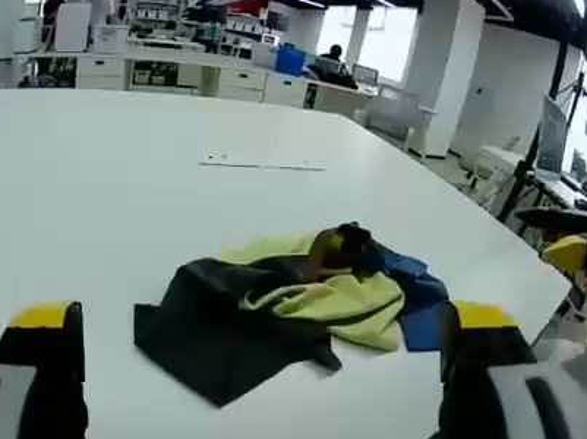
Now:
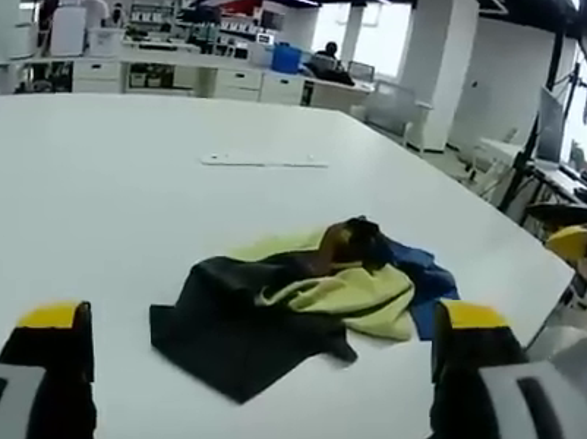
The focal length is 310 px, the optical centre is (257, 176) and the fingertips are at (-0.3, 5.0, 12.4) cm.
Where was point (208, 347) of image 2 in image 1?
[191, 349]
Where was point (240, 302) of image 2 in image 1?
[224, 305]
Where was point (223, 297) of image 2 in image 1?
[207, 300]
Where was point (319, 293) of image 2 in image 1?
[306, 299]
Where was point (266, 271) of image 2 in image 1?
[253, 275]
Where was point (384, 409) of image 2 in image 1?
[367, 419]
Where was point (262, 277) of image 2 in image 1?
[248, 281]
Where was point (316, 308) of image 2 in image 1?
[302, 314]
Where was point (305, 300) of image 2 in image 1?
[290, 306]
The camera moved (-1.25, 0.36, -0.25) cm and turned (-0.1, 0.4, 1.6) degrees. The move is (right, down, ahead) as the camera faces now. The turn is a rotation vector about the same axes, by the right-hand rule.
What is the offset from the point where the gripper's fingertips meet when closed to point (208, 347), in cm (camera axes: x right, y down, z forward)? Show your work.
Match in image 1: (191, 349)
Lens distortion: too large to triangulate
Estimated depth ≈ 25.0 cm
Right of the camera ≈ -4.5 cm
Down from the camera ≈ 15.7 cm
Offset = (right, down, depth) - fingertips = (-4.5, 15.7, 25.0) - (-0.3, 5.0, 12.4) = (-4.2, 10.7, 12.6) cm
If I closed now, would that point be between the fingertips? no
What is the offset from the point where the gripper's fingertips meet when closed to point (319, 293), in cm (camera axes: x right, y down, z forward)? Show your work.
Match in image 1: (306, 299)
Lens distortion: small
Corrected for the turn = (306, 299) rotated by (0.1, -0.4, -1.6) degrees = (307, 297)
Parallax in x = 307 - 319 = -12 px
Pixels from centre = 307 - 257 = 50 px
Depth = (focal length · move right - pixels from centre · move ahead) / parallax = (310 · (-1.25) - 50 · (-0.25)) / (-12) = (-387.5 - (-12.5)) / (-12) = -375 / (-12) = 31.2 cm
Right of the camera ≈ 6.7 cm
Down from the camera ≈ 12.6 cm
Offset = (right, down, depth) - fingertips = (6.7, 12.6, 31.2) - (-0.3, 5.0, 12.4) = (7.0, 7.6, 18.8) cm
If I closed now, would that point be between the fingertips? no
